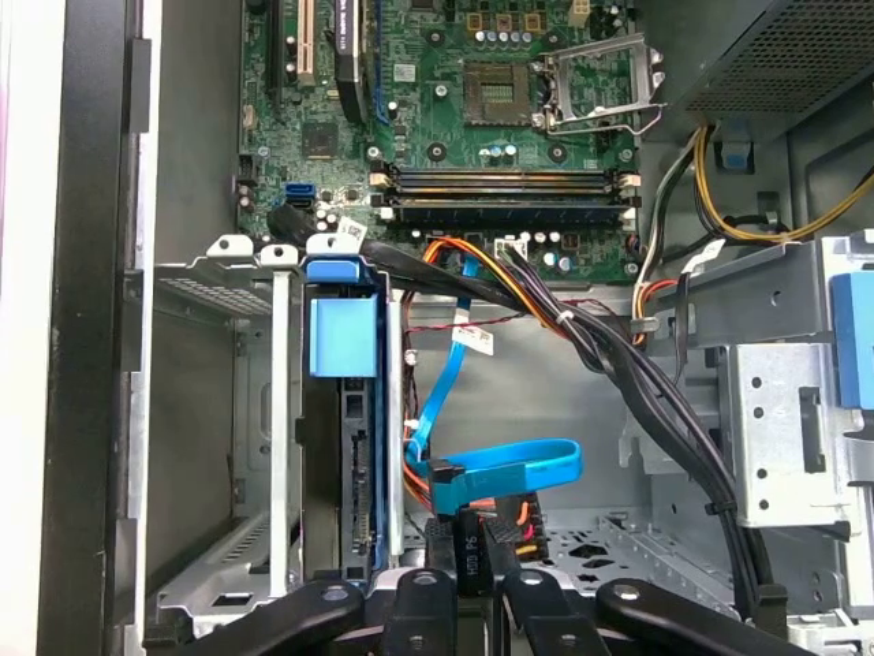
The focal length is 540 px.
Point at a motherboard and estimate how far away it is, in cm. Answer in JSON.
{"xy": [392, 116], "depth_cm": 32.9}
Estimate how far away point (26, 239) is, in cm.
16.2
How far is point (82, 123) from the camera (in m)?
0.17
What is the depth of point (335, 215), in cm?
32.4
